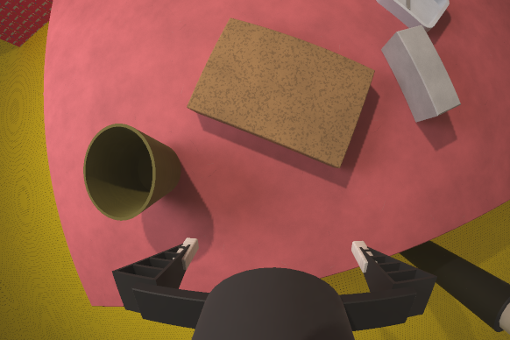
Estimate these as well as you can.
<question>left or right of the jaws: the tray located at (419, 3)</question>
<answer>right</answer>
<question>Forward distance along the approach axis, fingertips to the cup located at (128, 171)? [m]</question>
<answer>0.122 m</answer>
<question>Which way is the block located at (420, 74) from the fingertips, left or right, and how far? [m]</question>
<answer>right: 0.155 m</answer>
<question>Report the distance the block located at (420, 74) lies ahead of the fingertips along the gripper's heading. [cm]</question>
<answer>10.4 cm</answer>
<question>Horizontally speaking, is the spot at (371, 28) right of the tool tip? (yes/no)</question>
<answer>yes</answer>
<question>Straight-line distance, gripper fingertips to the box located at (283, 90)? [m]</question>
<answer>0.162 m</answer>
